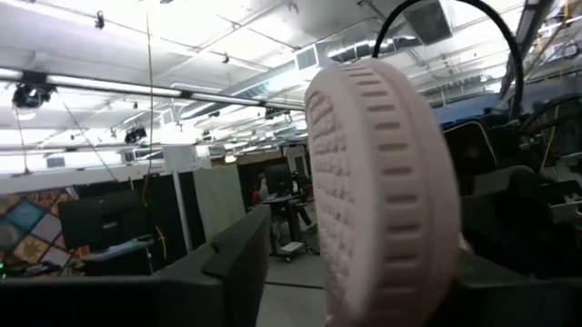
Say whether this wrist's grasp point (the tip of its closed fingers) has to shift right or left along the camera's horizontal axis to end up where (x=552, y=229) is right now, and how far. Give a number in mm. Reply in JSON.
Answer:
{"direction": "right", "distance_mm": 158}

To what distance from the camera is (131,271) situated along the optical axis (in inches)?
106.60

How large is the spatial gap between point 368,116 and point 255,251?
1.80 inches

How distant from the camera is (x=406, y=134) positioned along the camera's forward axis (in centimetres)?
6.3

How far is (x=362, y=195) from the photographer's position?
65mm

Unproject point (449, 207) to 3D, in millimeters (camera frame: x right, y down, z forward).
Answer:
(32, 8, 60)

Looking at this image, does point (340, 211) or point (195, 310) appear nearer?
point (195, 310)

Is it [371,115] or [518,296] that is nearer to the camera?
[518,296]

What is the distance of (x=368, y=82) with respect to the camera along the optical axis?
71mm

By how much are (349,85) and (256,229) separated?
4.6 centimetres

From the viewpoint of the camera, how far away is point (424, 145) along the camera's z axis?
2.45 inches

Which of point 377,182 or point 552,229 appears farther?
point 552,229

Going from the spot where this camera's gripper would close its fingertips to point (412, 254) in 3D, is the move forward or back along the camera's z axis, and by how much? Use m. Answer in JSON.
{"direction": "back", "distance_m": 0.051}

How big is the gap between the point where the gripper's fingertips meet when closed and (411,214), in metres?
0.053

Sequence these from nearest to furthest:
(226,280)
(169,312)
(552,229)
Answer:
(169,312), (226,280), (552,229)

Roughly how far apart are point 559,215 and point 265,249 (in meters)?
0.207

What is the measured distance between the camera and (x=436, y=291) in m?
0.060

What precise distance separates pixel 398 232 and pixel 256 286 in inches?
1.76

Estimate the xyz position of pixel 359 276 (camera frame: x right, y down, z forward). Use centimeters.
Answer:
(1.4, 2.4, 6.4)

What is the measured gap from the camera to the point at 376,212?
2.42 inches

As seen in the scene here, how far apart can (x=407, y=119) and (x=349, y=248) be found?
3.2 cm

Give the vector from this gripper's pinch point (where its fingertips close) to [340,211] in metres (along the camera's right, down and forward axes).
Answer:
(0.002, -0.008, -0.036)

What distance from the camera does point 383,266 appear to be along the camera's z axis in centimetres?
6.0

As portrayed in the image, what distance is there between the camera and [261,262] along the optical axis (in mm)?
87

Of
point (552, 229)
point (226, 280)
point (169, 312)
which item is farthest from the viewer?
point (552, 229)

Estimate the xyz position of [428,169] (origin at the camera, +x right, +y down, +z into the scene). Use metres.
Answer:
(0.028, 0.001, 0.060)

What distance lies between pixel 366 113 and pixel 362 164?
0.012 m
